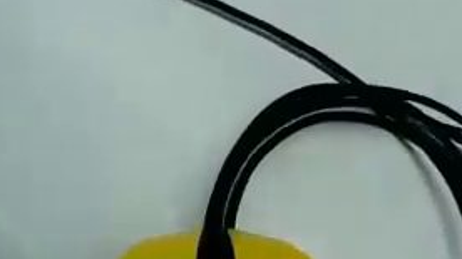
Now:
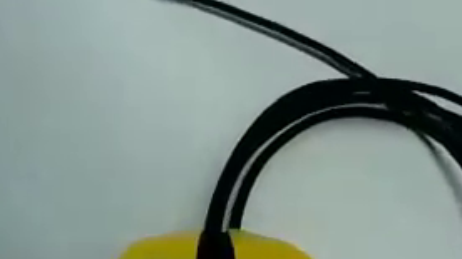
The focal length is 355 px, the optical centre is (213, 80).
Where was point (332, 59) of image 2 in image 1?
moved
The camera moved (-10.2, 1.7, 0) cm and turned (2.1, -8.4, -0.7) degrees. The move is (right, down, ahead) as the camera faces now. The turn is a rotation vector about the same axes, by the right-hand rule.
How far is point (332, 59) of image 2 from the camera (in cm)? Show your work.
Match in image 1: it moved, so can't triangulate
Depth by eye ≈ 18.1 cm
